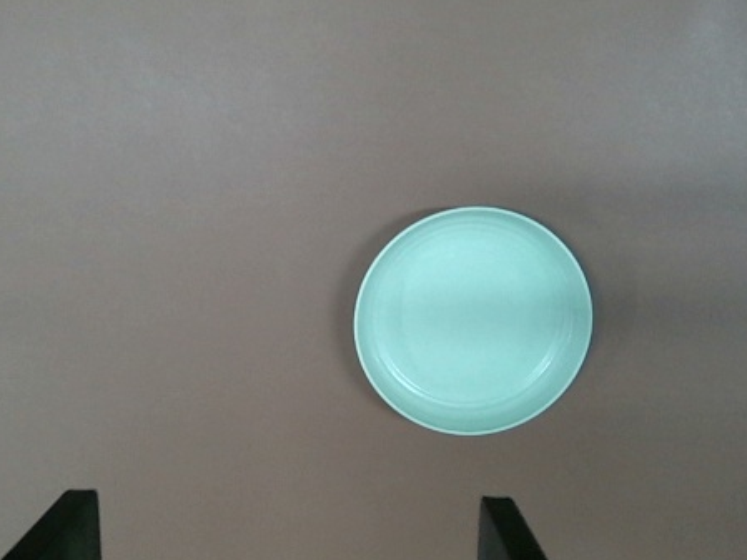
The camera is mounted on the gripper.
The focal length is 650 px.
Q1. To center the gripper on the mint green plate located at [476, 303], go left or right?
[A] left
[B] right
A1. [B] right

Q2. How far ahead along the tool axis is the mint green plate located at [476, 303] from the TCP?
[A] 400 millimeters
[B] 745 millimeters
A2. [A] 400 millimeters

